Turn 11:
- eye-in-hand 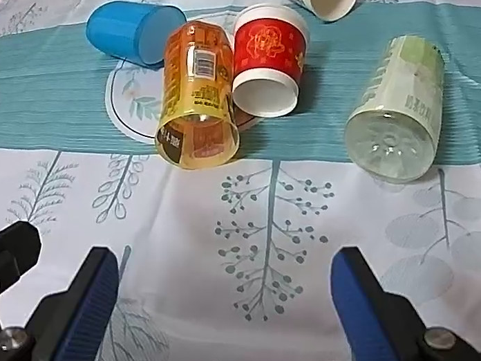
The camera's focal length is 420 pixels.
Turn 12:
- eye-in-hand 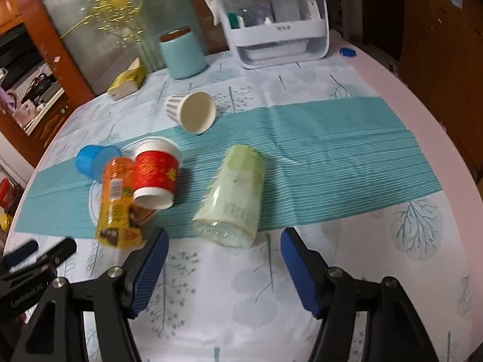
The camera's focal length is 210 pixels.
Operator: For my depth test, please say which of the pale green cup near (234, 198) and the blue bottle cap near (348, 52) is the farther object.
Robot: The blue bottle cap sits farther back.
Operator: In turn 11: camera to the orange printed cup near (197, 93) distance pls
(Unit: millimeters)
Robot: 308 mm from the camera.
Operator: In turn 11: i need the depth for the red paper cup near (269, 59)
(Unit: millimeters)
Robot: I'd say 326 mm.
